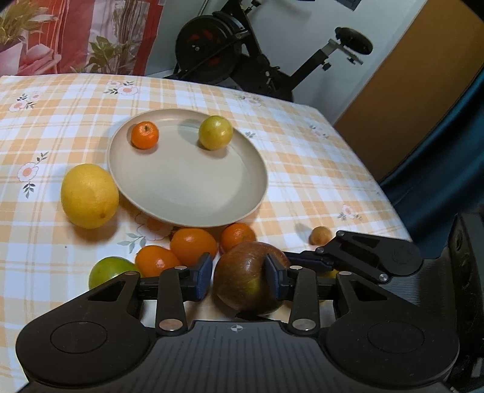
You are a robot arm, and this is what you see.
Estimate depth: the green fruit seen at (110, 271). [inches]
5.3 inches
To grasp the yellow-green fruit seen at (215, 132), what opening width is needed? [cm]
4.6 centimetres
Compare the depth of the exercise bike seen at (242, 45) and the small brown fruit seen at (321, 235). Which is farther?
the exercise bike
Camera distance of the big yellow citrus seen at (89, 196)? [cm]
15.5 centimetres
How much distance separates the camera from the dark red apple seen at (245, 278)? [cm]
14.4 centimetres
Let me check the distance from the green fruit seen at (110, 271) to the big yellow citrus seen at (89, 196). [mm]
65 millimetres
